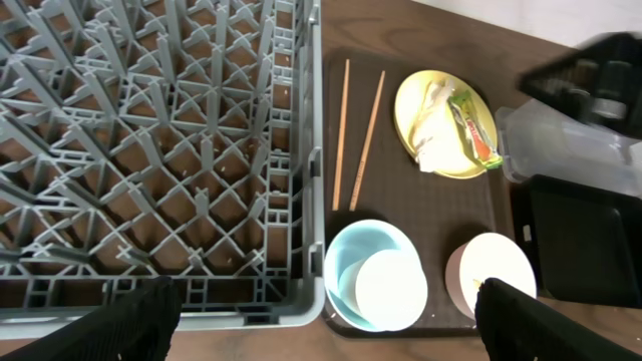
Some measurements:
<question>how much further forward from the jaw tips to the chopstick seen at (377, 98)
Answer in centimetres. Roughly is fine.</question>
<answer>43 cm from the fingertips.</answer>
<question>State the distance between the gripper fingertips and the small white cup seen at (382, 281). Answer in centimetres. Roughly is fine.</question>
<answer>Roughly 24 cm.</answer>
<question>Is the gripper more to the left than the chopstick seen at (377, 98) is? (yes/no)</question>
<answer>yes</answer>
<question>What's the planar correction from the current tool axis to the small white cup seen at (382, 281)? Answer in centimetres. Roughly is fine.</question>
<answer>You'd move 6 cm right and 15 cm down.</answer>
